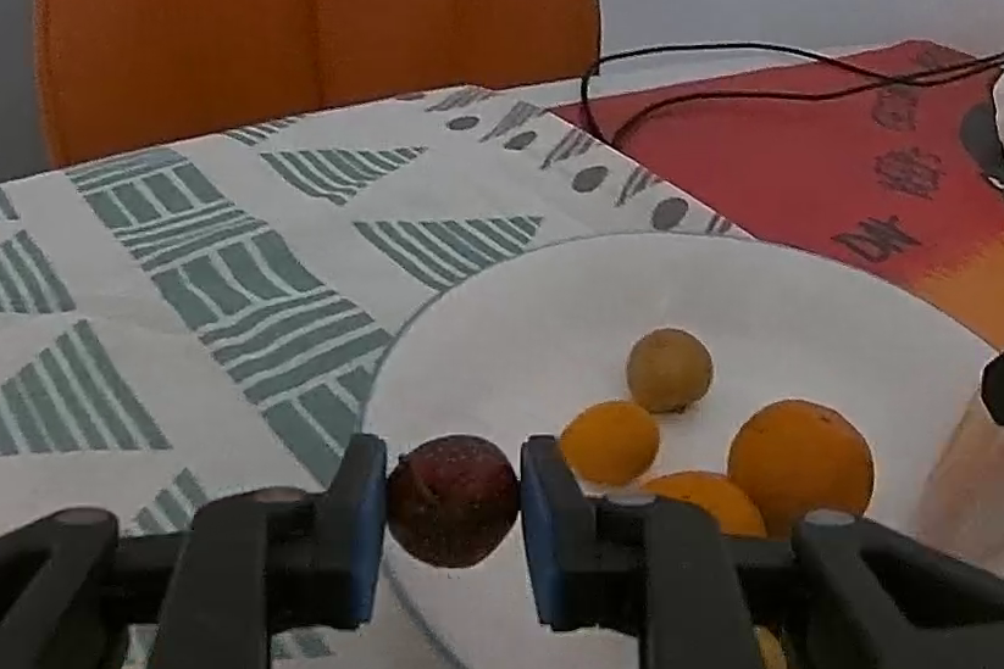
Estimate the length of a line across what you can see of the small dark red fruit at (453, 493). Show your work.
True size ≈ 2.0 cm
Edges: (453, 435), (453, 568)
Size in pixels = 568 − 435 = 133 px
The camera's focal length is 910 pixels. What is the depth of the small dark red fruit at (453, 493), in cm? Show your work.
Distance = focal length × true size ÷ size in pixels = 910 × 2.0 ÷ 133 = 13.7 cm
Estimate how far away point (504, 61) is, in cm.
75.7
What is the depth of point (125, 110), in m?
0.58
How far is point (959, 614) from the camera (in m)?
0.07
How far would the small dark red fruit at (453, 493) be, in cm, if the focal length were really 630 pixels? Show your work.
Distance = focal length × true size ÷ size in pixels = 630 × 2.0 ÷ 133 = 9.5 cm
